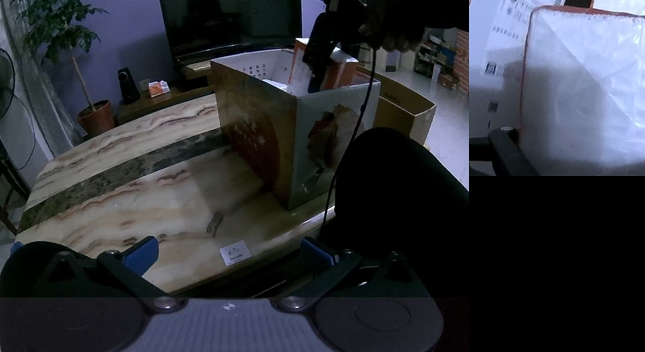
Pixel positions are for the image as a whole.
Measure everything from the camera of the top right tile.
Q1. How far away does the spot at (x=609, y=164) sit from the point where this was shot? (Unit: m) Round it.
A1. 0.09 m

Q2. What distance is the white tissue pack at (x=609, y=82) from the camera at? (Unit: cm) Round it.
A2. 9 cm

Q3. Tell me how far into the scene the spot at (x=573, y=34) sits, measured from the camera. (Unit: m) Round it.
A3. 0.09 m

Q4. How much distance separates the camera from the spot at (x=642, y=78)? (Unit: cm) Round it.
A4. 8 cm

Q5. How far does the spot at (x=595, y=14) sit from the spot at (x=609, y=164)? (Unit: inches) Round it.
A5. 2 in

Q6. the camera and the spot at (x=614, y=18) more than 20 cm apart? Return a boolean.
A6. false

